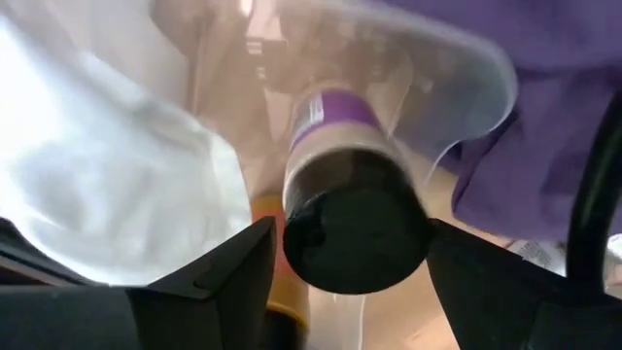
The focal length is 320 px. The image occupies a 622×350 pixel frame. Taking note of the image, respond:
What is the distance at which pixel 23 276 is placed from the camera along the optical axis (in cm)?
24.2

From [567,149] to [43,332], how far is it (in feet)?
0.460

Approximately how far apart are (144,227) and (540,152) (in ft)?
0.521

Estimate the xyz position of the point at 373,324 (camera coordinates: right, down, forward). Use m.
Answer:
(0.055, 0.134, 0.287)

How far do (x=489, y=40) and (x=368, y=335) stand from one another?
274 millimetres

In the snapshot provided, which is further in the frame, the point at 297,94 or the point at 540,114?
the point at 297,94

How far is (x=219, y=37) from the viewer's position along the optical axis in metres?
0.165

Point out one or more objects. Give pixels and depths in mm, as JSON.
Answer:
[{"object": "purple-labelled spice jar", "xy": [355, 233], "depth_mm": 86}]

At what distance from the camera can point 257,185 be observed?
0.206 metres

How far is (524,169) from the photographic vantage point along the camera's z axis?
0.121 metres

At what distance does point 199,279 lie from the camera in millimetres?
64

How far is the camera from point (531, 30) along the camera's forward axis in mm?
101

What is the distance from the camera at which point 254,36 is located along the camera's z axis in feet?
0.543

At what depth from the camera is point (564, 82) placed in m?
0.100

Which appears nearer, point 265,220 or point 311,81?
point 265,220

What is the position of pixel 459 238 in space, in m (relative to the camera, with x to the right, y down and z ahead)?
(0.040, 0.016, 0.085)

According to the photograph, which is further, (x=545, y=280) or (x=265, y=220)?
(x=265, y=220)
